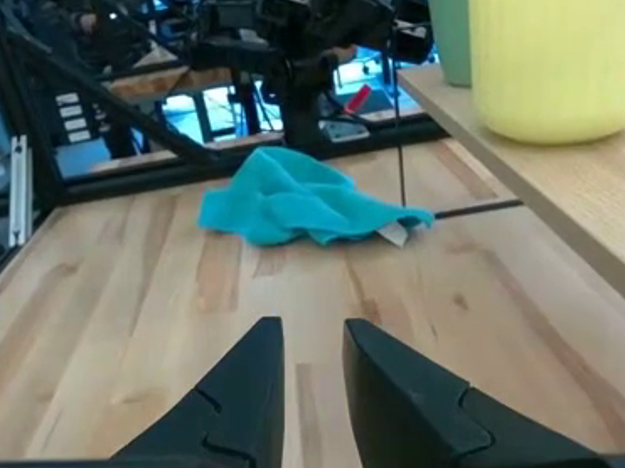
| end effector tip to the yellow mug distance | 19.6 cm |
